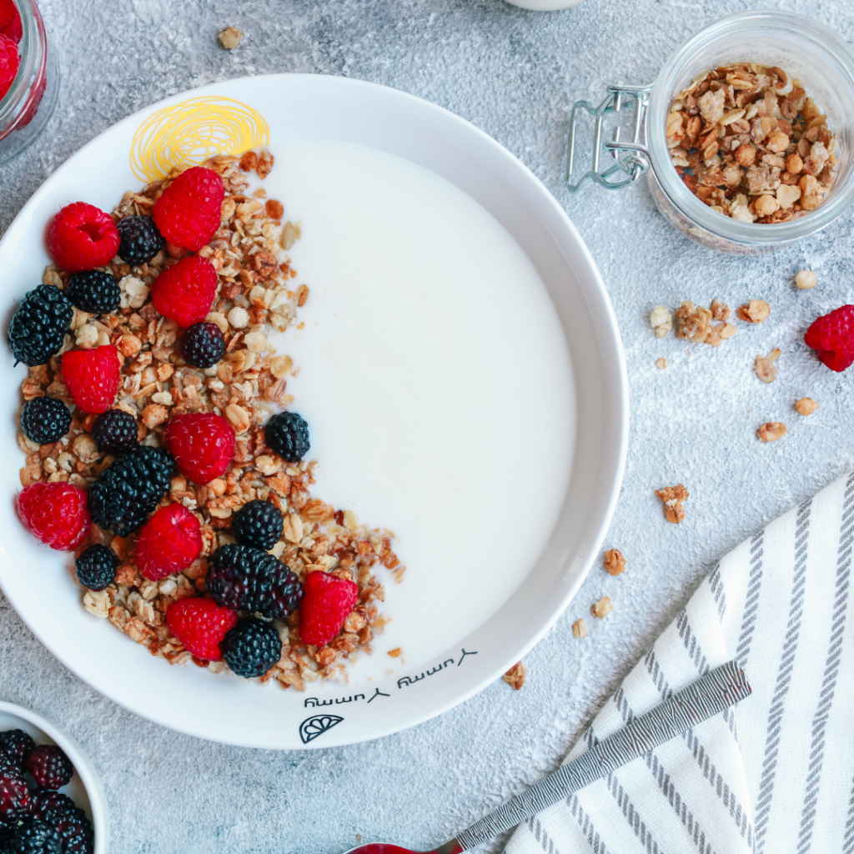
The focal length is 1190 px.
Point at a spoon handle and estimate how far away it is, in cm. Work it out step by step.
Pixel: (615, 751)
Edge pixels: (441, 853), (744, 676)
Size in pixels = √((744 − 441)² + (853 − 676)²) = 351 px
Actual size ≈ 11.5 cm
Distance from the camera = focal length × actual size / size in pixels = 1190 × 11.5 / 351 = 39.0 cm
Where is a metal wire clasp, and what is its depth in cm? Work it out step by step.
Pixel: (617, 149)
Edge pixels: (598, 183), (630, 86)
Size in pixels = √((630 − 598)² + (183 − 86)²) = 102 px
Actual size ≈ 3.3 cm
Distance from the camera = focal length × actual size / size in pixels = 1190 × 3.3 / 102 = 38.5 cm
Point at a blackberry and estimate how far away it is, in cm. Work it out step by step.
Pixel: (252, 581)
Edge pixels: (208, 565), (299, 599)
Size in pixels = √((299 − 208)² + (599 − 565)²) = 97 px
Actual size ≈ 2.9 cm
Distance from the camera = focal length × actual size / size in pixels = 1190 × 2.9 / 97 = 35.6 cm
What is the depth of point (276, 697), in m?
0.374
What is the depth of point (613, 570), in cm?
39.3
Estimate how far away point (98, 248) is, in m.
0.350
